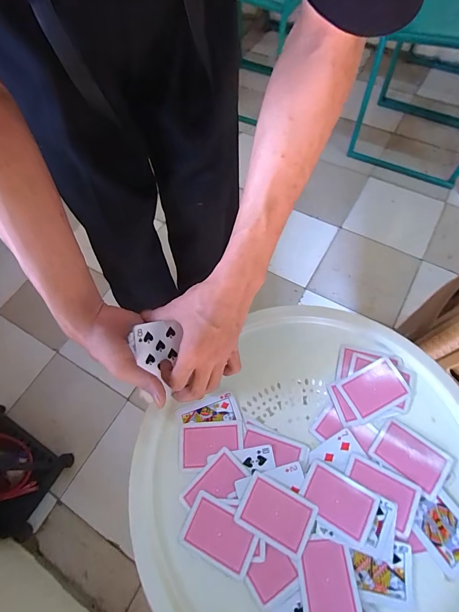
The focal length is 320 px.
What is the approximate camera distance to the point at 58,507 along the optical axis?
2.812 ft

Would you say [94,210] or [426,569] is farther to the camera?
[94,210]

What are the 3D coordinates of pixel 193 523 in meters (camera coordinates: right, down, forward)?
(-0.043, 0.265, 0.394)

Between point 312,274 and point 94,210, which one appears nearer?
point 94,210

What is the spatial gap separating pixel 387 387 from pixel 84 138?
53.2 cm

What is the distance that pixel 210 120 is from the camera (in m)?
0.447

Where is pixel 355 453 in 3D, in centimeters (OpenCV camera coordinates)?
(16.3, 19.1, 42.1)

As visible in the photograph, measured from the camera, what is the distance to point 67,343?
1033 mm

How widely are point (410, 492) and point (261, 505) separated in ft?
0.598

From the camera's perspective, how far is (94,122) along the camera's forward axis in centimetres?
42.1

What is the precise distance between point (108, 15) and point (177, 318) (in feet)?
1.075

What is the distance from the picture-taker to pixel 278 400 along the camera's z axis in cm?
45.9

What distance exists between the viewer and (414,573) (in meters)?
0.363

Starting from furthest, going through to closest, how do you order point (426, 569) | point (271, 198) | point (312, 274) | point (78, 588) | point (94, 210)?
1. point (312, 274)
2. point (78, 588)
3. point (94, 210)
4. point (426, 569)
5. point (271, 198)

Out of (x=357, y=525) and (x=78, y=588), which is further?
(x=78, y=588)

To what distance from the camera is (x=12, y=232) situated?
32.3 cm

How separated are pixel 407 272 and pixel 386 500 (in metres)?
0.903

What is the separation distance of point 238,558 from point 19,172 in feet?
1.571

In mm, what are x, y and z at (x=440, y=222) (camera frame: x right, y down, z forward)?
(778, -310, 1199)

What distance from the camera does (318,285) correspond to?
1.098 m

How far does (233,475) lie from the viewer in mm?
415

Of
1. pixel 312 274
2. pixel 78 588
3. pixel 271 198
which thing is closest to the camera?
pixel 271 198

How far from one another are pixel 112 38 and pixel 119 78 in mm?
43
